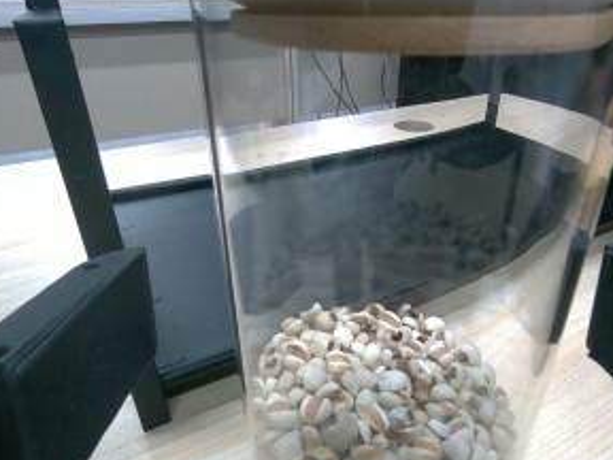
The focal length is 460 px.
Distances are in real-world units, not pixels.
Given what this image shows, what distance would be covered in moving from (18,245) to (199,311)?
164mm

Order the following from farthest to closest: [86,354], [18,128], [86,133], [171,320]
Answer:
[18,128] → [171,320] → [86,133] → [86,354]

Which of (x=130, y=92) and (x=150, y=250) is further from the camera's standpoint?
(x=130, y=92)

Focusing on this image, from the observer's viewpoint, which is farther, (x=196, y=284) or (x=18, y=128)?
(x=18, y=128)

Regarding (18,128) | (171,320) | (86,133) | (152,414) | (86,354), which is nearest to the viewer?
(86,354)

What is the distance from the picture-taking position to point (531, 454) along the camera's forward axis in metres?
0.158

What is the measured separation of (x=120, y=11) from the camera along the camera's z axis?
1590 millimetres

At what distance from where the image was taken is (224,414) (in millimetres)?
181

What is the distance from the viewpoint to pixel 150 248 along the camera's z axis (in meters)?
0.285

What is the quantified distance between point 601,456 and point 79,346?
0.569 ft

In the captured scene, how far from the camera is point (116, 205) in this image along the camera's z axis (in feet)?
1.123

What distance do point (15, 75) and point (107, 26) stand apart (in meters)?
0.344

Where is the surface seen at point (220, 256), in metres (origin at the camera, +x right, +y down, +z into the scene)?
(-0.050, 0.016, 0.275)

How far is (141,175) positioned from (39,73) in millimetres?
324

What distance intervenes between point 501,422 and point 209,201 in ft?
0.947

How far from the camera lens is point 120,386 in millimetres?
85

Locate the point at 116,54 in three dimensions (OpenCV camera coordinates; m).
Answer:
(-0.678, -0.628, 1.686)

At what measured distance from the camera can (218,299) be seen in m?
0.239

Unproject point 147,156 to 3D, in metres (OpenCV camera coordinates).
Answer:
(-0.161, -0.075, 0.480)

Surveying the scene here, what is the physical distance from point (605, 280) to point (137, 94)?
189.8 cm

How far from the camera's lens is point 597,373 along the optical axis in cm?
19.0

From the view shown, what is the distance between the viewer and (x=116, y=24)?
64.88 inches

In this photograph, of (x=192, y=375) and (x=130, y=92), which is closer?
(x=192, y=375)
